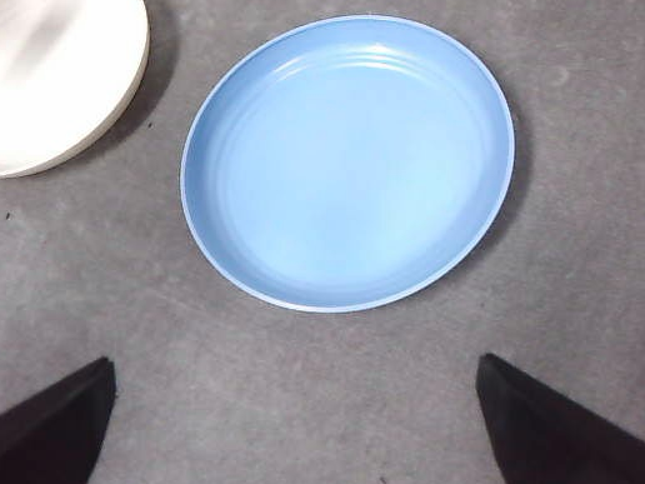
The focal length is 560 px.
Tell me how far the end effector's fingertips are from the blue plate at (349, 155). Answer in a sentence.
The gap is 25.0cm.
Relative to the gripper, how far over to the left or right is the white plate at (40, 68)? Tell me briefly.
Around 20.1cm left.
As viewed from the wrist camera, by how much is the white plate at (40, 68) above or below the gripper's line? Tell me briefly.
Approximately 3.6cm up.
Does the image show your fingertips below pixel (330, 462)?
No.
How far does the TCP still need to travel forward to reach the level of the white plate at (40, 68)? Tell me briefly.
Still 36.1cm.
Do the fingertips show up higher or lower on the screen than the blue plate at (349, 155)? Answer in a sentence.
The fingertips are lower in the frame.
